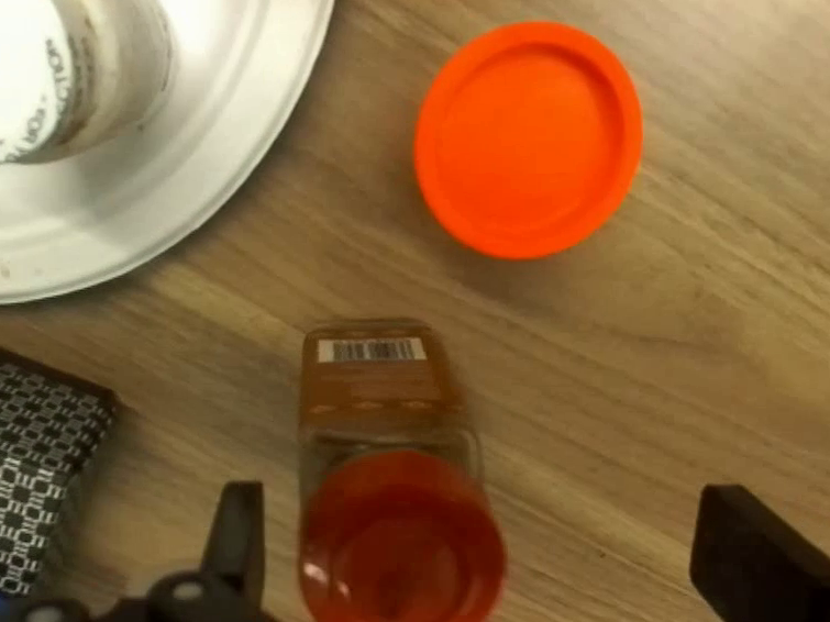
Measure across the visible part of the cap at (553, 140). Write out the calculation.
Real span ≈ 5.1 cm
Edges: (416, 140), (641, 140)
Apparent span = 641 − 416 = 225 px
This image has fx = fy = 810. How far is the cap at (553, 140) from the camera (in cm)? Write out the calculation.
Distance = focal length × real span ÷ apparent span = 810 × 5.1 ÷ 225 = 18.4 cm
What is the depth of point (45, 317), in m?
0.259
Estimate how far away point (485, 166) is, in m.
0.186
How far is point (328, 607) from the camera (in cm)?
16.8
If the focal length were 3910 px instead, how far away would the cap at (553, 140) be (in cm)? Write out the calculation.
Distance = focal length × real span ÷ apparent span = 3910 × 5.1 ÷ 225 = 88.6 cm
